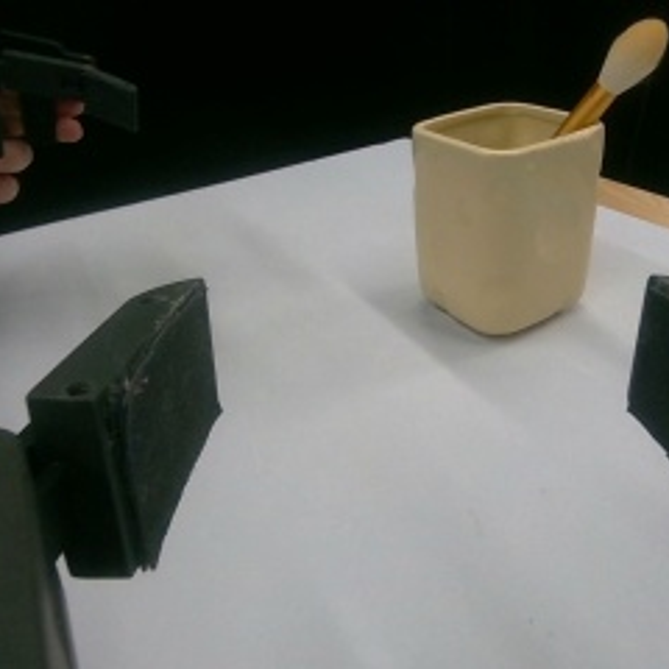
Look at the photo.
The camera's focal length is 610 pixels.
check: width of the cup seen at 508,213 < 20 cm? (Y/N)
Y.
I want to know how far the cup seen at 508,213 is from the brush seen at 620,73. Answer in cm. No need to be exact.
9 cm.
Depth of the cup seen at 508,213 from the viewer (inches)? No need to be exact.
12 in.
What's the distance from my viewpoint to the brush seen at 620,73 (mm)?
298 mm.
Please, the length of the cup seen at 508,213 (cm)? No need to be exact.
14 cm.
